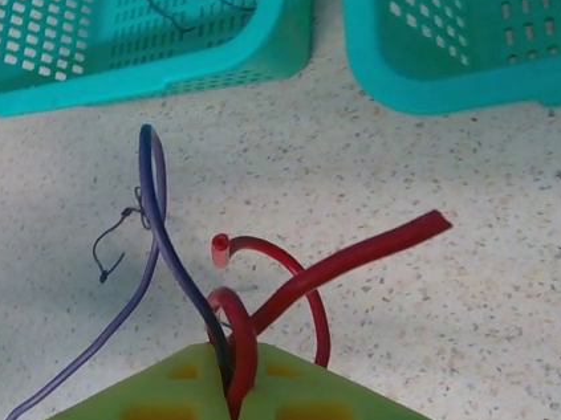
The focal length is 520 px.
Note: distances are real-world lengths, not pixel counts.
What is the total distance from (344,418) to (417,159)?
0.234 m

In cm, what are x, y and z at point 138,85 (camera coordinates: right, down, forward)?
(-7.1, -6.2, 25.1)

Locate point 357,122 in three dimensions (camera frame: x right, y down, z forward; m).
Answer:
(0.045, -0.052, 0.309)

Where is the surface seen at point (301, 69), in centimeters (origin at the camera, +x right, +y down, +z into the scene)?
(1.3, -8.8, 32.4)

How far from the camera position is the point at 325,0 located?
1.078 feet

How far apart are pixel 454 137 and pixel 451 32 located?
0.055 m

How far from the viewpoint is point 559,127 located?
261 mm

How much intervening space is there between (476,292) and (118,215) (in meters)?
0.251

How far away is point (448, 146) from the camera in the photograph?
28.4cm

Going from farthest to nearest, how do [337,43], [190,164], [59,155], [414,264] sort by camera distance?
[59,155]
[190,164]
[337,43]
[414,264]

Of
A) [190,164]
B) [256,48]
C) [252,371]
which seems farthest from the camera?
[190,164]

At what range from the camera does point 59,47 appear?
0.389m

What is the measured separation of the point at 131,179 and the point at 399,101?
0.249m

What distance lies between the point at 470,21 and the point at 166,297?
25.1cm

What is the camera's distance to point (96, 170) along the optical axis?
40.5 centimetres

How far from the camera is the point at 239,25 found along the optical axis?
0.354 meters

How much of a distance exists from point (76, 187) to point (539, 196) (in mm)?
329

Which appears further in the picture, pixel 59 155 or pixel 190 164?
pixel 59 155

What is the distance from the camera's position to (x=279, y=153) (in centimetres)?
33.0

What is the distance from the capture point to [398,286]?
0.286m

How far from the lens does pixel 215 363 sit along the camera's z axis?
83mm

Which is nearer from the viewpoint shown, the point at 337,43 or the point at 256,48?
the point at 256,48
